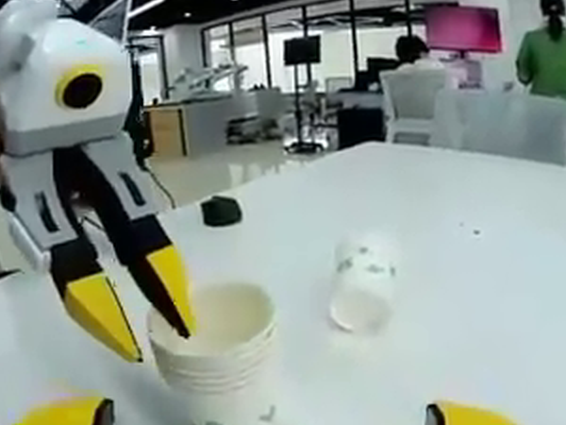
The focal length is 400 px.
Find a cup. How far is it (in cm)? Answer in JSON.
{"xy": [366, 265], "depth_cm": 35.7}
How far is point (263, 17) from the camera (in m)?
5.273
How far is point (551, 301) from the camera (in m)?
0.347
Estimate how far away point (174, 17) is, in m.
5.349
